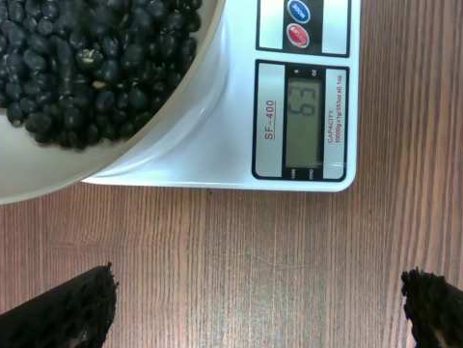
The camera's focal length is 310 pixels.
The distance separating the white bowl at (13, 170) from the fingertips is 11.8 cm.
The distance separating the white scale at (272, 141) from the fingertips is 9.8 cm.
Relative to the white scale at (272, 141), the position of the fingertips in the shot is lower.
